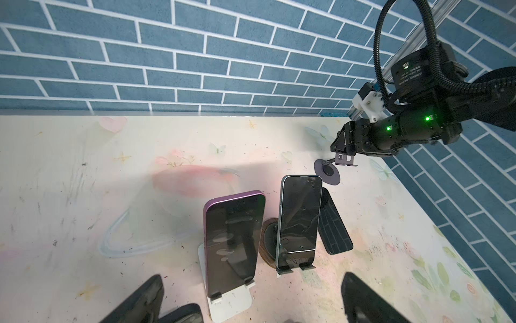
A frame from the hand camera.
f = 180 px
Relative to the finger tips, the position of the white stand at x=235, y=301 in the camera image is lower.
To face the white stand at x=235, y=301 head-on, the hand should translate 3 centimetres to the left and 21 centimetres down.
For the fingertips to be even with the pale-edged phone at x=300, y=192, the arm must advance 17 centimetres.
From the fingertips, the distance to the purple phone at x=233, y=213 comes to 10 centimetres.
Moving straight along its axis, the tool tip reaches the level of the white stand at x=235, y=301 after 11 centimetres.
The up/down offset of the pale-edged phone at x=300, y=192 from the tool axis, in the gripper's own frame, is 6 centimetres down.
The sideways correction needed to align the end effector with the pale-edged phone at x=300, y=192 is 7 centimetres to the right.
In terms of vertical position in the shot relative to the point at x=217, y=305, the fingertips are further up.
